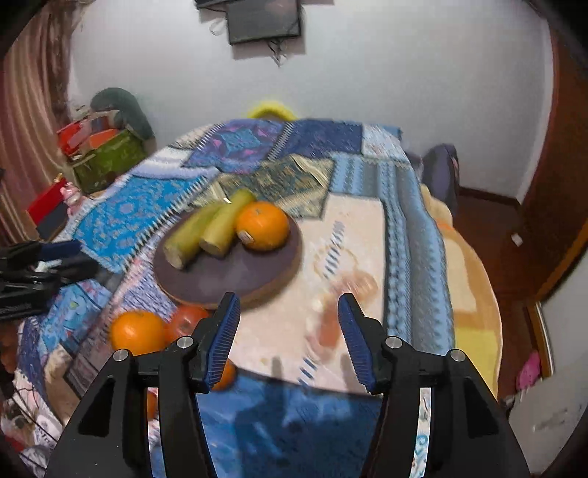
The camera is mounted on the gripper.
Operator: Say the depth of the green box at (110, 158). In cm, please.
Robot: 108.0
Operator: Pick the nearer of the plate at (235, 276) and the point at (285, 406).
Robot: point at (285, 406)
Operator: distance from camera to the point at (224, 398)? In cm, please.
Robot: 16.3
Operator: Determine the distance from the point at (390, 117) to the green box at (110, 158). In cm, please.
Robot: 177.6
